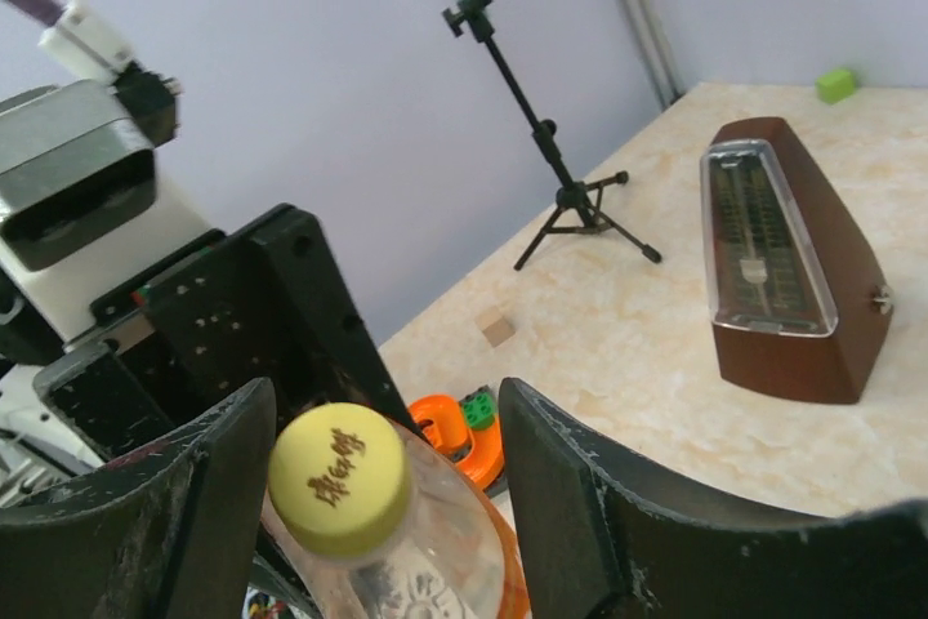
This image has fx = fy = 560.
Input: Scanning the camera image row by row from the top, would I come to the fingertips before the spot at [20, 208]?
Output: no
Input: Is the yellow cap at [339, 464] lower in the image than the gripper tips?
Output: yes
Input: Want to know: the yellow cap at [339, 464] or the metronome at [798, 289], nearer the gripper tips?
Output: the yellow cap
